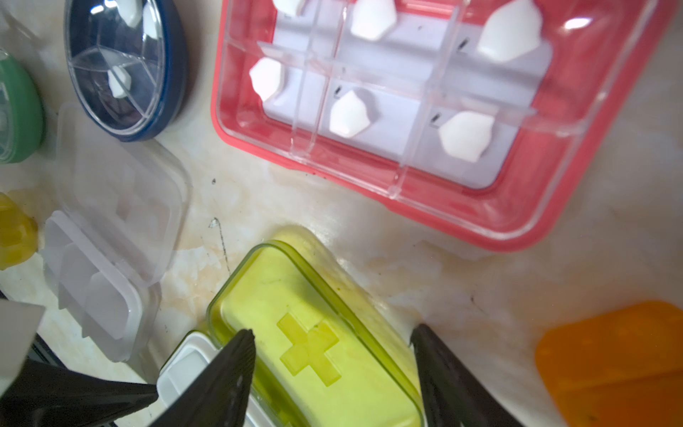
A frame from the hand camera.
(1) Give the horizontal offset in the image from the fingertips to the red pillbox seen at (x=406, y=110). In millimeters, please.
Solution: Maybe 24 mm to the right.
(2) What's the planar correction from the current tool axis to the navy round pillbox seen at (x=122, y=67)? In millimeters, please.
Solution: It's 108 mm to the left and 93 mm up.
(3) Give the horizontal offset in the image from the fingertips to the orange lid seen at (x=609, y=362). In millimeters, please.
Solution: Maybe 76 mm to the right.
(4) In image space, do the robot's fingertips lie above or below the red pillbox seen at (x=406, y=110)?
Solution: The robot's fingertips appear below the red pillbox seen at (x=406, y=110) in the image.
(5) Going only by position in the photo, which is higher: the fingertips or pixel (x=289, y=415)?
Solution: The fingertips are higher in the photo.
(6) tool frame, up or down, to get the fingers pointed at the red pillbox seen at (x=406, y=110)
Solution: For pointing at the red pillbox seen at (x=406, y=110), the required vertical shift in the tool frame is up.
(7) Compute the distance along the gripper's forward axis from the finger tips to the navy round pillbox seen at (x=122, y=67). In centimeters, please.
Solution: Approx. 7.3 cm.
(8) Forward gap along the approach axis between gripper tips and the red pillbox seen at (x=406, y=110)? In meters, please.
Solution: The red pillbox seen at (x=406, y=110): 0.024 m.
